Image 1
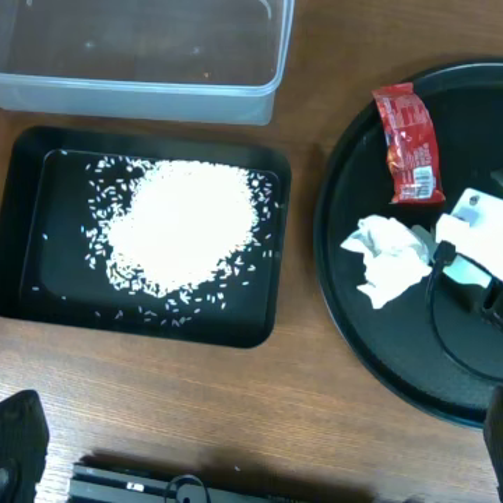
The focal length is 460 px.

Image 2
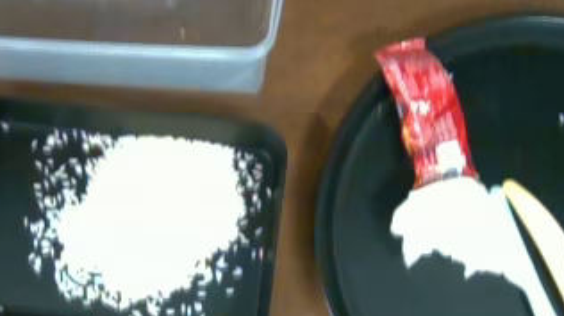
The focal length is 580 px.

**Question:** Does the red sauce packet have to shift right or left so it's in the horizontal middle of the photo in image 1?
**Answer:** left

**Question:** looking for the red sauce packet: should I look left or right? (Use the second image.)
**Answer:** right

